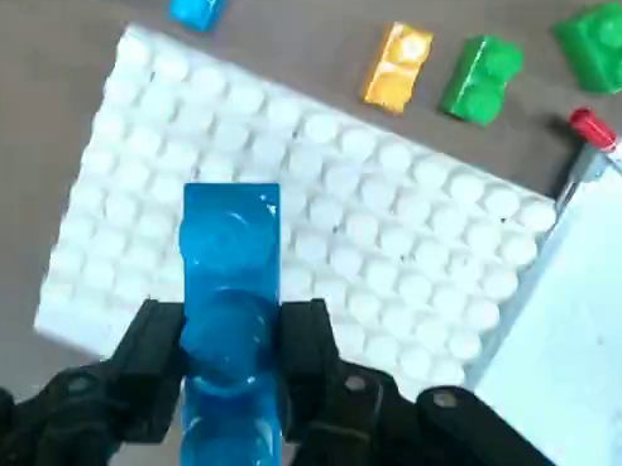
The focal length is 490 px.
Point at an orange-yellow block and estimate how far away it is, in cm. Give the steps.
Position in the image: (403, 54)
Opposite edges: (381, 105), (413, 28)
Size in the image = √((413 - 381)² + (105 - 28)²) = 83 px
Real size ≈ 6.1 cm
Depth = focal length · real size / size in the image = 490 · 6.1 / 83 = 36.0 cm
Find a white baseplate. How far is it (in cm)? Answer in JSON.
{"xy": [415, 244], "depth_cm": 40.4}
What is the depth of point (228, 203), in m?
0.132
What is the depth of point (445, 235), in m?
0.400
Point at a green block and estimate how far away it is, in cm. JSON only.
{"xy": [599, 46], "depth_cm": 35.5}
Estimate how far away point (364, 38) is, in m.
0.404
